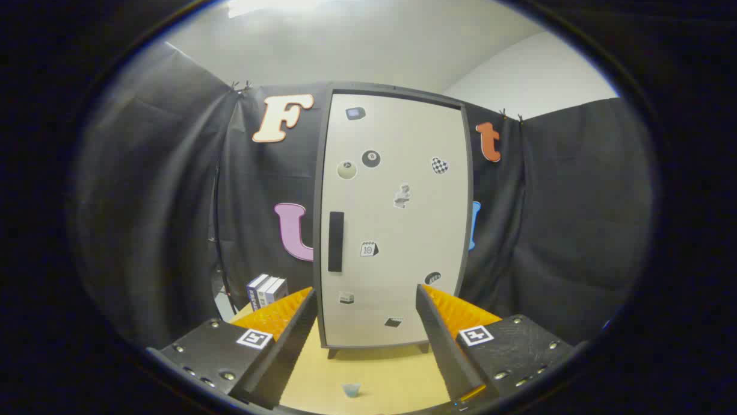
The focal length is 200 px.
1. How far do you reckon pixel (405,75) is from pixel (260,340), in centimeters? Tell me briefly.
Around 237.1 centimeters.
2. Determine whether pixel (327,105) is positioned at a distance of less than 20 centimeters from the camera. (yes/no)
no
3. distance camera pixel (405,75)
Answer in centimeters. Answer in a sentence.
Pixel (405,75) sits about 164.6 centimeters away.
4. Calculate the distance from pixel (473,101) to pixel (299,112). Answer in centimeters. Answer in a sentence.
The distance is about 148.0 centimeters.
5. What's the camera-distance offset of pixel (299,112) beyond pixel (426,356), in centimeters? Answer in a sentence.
It's 31.7 centimeters farther away.
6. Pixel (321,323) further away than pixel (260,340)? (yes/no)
yes
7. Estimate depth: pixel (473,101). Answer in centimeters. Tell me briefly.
Depth: 132.5 centimeters.
